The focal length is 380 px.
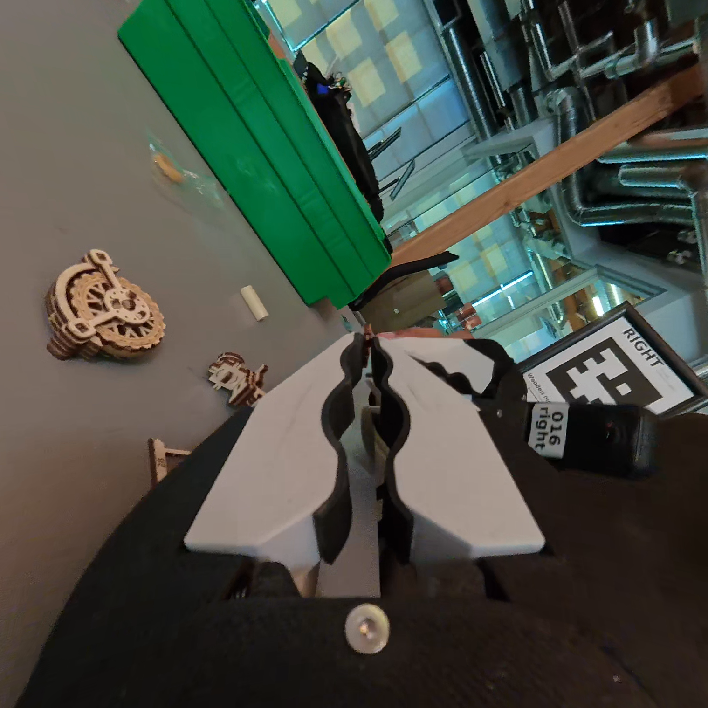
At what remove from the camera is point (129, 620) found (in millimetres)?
54

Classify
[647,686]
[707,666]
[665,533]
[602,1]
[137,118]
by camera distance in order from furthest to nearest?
[602,1]
[137,118]
[665,533]
[707,666]
[647,686]

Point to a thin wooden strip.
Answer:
[369,332]

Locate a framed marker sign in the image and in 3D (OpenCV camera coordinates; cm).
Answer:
[613, 361], at (53.7, 2.0, 74.3)

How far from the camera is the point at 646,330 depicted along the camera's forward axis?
735 millimetres

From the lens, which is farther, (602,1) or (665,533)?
(602,1)

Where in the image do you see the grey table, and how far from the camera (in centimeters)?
(23, 144), 17.4 centimeters

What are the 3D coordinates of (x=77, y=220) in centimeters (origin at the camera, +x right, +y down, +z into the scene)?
(-12.2, -5.8, 17.7)

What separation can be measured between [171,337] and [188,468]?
12.8 centimetres

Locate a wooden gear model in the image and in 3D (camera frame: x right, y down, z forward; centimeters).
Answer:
(105,308), at (-8.9, -1.5, 14.2)

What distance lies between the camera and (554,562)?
59mm

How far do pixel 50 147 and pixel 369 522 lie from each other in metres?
0.282

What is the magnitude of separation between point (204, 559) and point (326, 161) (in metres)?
0.346

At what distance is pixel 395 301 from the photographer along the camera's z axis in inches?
178.56

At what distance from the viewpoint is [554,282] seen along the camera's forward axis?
4804 mm

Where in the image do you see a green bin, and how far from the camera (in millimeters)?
(255, 134), 342 millimeters

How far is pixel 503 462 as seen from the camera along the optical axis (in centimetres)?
7.7

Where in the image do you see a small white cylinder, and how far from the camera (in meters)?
(255, 303), 0.281 meters

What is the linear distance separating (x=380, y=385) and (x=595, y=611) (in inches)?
3.40

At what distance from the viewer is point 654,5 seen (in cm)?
213.2

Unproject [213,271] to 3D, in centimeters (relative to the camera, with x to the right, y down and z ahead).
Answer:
(-9.5, -5.5, 26.7)

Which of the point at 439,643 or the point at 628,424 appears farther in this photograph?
the point at 628,424

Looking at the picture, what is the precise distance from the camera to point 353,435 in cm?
33.5
